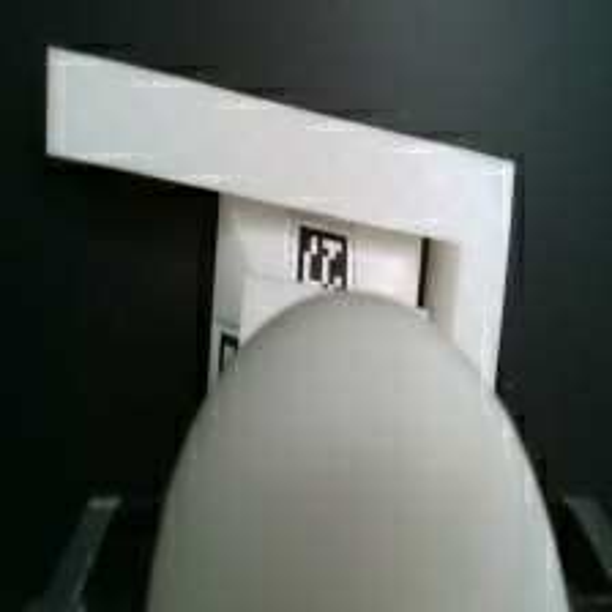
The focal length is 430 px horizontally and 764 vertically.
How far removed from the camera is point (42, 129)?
6.80 inches

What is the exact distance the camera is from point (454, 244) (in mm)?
174

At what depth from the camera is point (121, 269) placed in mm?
181

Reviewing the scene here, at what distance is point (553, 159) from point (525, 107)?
20 millimetres

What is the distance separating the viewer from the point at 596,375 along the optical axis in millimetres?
216

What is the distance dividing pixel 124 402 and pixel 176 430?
0.074 feet

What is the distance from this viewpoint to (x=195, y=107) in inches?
5.87

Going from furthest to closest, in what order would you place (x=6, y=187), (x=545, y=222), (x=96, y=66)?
(x=545, y=222) > (x=6, y=187) > (x=96, y=66)

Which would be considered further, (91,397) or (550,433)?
(550,433)

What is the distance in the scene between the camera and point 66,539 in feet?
0.619

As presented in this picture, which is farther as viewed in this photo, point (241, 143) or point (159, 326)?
point (159, 326)

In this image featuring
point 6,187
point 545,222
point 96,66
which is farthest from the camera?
point 545,222

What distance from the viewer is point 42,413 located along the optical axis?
0.599 ft

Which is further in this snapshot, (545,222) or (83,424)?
(545,222)

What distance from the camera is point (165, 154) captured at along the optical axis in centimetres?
15.0

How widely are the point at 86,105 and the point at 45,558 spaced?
4.57 inches

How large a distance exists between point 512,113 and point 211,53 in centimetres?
13.6

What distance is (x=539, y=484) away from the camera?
8.53 inches

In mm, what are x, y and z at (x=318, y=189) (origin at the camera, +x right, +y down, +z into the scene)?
(3, -23, 160)

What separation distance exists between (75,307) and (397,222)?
134 mm

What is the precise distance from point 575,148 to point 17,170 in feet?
0.802

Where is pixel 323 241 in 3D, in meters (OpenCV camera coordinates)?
(0.006, -0.014, 0.184)

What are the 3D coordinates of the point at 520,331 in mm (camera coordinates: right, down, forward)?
(101, 8, 209)
